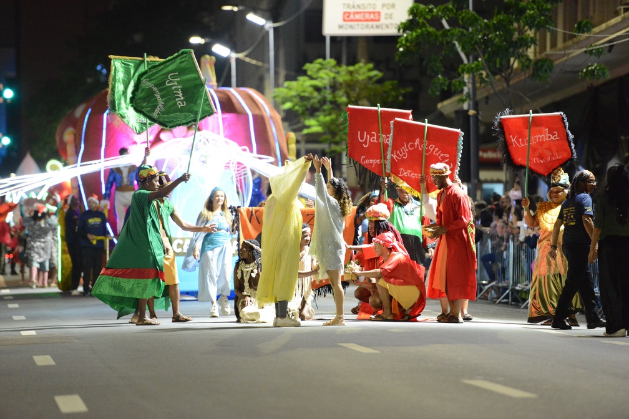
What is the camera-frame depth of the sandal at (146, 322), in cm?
3940.0
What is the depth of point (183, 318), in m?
40.352
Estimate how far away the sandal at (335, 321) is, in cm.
3890.0
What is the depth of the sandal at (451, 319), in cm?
4030.0
